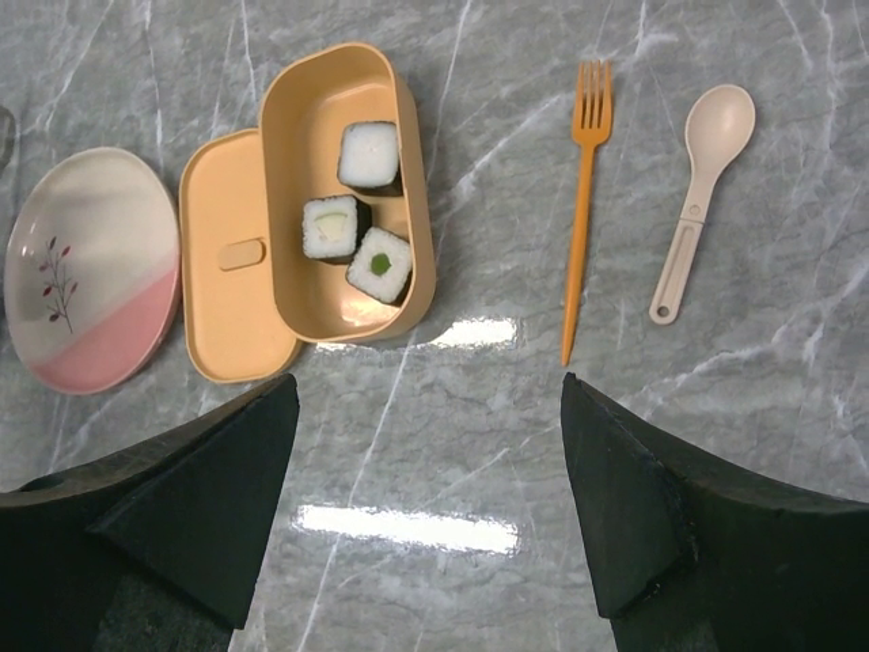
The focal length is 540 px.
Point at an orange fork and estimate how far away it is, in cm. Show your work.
Location: (592, 109)
Endpoints: (562, 363), (599, 61)
Size in the image = √((599 - 562)² + (363 - 61)²) = 304 px
Actual size ≈ 18.4 cm
Distance = focal length × actual size / size in the image = 540 × 18.4 / 304 = 32.7 cm
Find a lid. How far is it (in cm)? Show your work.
Location: (239, 340)
Endpoints: (204, 145), (251, 379)
Size in the image = √((251 - 204)² + (379 - 145)²) = 239 px
Actual size ≈ 18.8 cm
Distance = focal length × actual size / size in the image = 540 × 18.8 / 239 = 42.5 cm
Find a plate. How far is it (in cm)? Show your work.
Location: (91, 272)
Endpoints: (91, 150), (91, 393)
Size in the image = 393 - 150 = 243 px
Actual size ≈ 20.8 cm
Distance = focal length × actual size / size in the image = 540 × 20.8 / 243 = 46.2 cm
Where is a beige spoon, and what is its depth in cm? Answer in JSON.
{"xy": [720, 125], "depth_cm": 28.8}
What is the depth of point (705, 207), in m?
0.29
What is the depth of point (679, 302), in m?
0.29
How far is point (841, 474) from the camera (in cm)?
26.5
